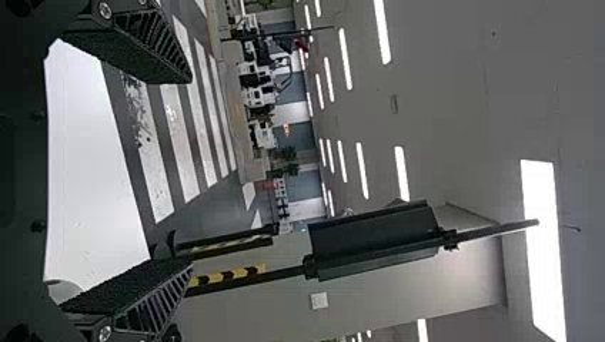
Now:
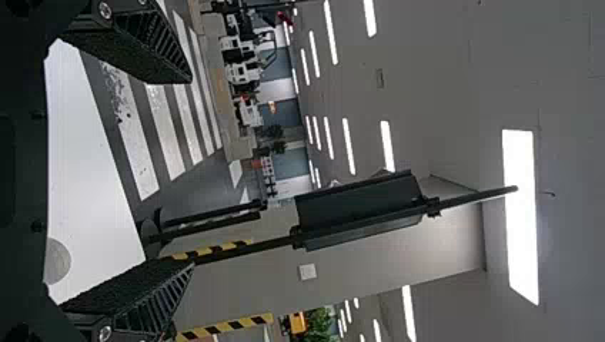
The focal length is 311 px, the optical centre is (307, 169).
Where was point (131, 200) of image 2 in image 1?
[146, 223]
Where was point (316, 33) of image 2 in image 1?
[330, 59]
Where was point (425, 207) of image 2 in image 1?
[442, 239]
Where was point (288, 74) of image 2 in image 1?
[303, 98]
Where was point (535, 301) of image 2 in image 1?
[561, 340]
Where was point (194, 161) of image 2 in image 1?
[209, 184]
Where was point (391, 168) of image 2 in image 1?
[406, 195]
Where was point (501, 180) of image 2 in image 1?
[521, 212]
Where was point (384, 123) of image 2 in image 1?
[398, 148]
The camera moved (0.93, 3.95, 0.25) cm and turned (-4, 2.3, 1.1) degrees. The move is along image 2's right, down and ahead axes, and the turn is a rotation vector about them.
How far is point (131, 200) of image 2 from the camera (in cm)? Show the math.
Same point in image 1: (146, 223)
Lens distortion: small
Corrected for the turn = (146, 223) rotated by (4, -2.3, -1.1) degrees = (132, 205)
Shift in y = 205 - 200 = 5 px, too small to triangulate
Estimated depth ≈ 228.6 cm
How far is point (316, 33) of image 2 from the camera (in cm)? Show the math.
Same point in image 1: (330, 59)
Lens distortion: small
Corrected for the turn = (330, 59) rotated by (4, -2.3, -1.1) degrees = (316, 34)
Shift in y = 34 - 33 = 1 px, too small to triangulate
Estimated depth ≈ 789.3 cm
